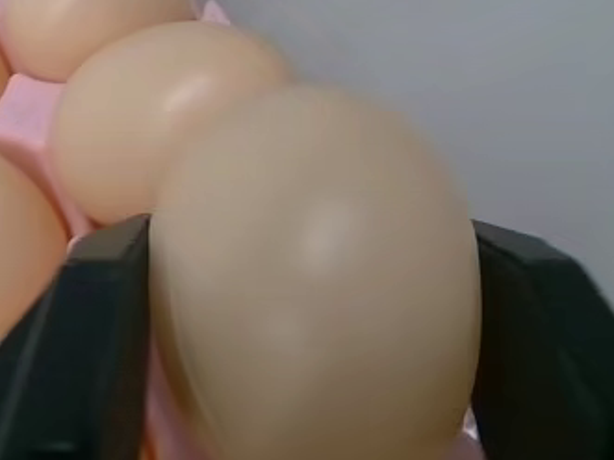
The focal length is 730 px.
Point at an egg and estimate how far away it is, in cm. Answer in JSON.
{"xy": [318, 292], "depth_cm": 7.5}
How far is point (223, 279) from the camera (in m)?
0.08
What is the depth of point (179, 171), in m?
0.09
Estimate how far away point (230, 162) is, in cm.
8.5
